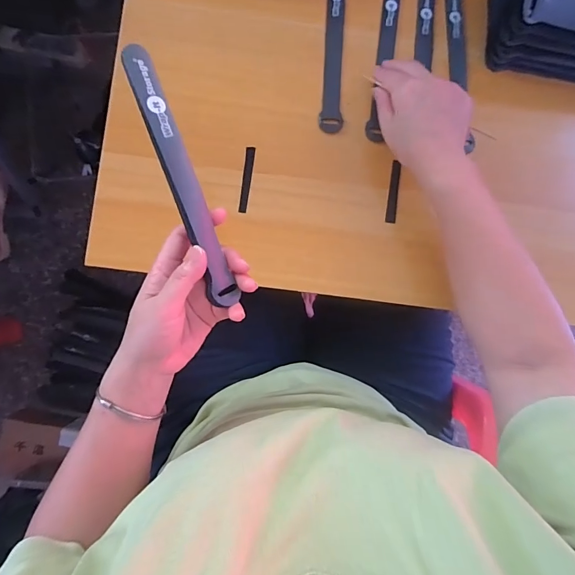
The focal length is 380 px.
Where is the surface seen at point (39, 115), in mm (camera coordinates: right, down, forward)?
(-505, -350, 773)

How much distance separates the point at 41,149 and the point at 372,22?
2.284 ft

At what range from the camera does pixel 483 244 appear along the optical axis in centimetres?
34.8

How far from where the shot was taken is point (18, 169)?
2.587 ft

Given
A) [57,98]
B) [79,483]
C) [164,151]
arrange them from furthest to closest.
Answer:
[57,98]
[79,483]
[164,151]

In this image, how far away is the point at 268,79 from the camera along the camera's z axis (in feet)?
1.39

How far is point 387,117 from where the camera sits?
1.237ft

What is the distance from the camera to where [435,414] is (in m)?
0.51

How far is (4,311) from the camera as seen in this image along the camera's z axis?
0.91m

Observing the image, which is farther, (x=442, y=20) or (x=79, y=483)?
(x=442, y=20)

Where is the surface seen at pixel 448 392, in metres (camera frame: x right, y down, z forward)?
(0.219, 0.143, 0.518)

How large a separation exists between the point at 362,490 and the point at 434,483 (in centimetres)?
4.5

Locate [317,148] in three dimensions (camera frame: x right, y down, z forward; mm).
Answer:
(33, -155, 424)

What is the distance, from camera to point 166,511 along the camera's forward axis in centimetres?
23.4

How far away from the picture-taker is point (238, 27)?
420mm

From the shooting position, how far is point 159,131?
11.05 inches

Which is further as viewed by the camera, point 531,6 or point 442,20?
point 442,20

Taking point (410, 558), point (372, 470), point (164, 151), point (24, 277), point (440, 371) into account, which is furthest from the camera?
point (24, 277)

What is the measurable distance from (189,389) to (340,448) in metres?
0.25

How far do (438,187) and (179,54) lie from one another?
30.3cm

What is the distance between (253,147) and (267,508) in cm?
34.3
